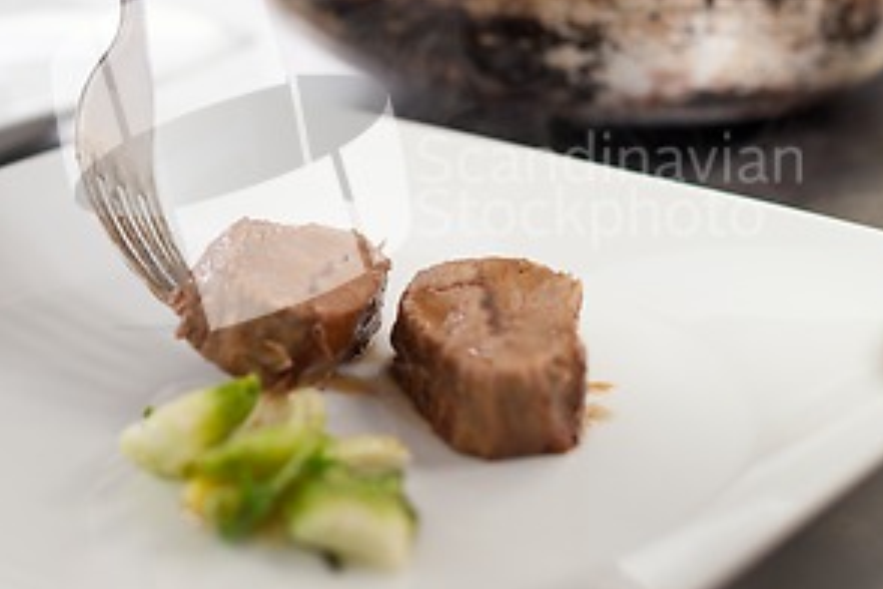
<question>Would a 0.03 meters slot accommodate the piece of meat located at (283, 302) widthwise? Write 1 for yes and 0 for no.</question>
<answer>0</answer>
